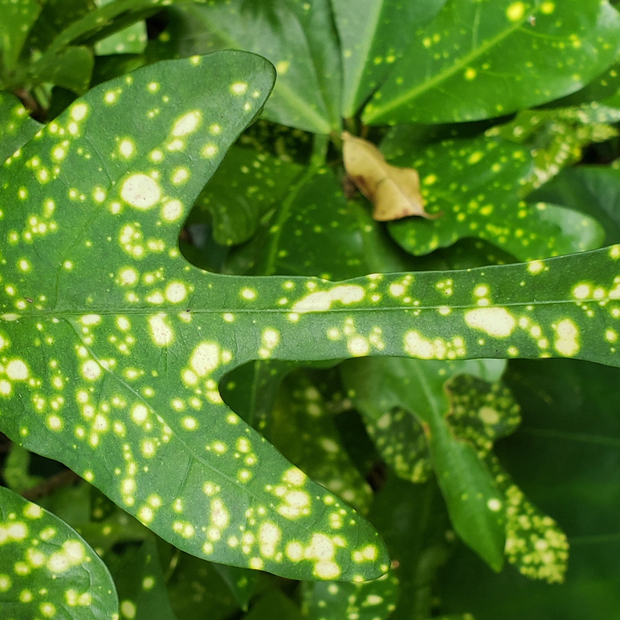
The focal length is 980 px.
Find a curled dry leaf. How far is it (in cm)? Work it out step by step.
Position in the image: (382, 181)
Edges: (341, 134), (424, 217)
Size in pixels = √((424 - 341)² + (217 - 134)²) = 117 px
Actual size ≈ 2.8 cm
Distance = focal length · actual size / size in pixels = 980 · 2.8 / 117 = 23.5 cm
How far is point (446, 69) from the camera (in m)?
0.233
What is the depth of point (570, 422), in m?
0.334
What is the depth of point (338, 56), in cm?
24.8
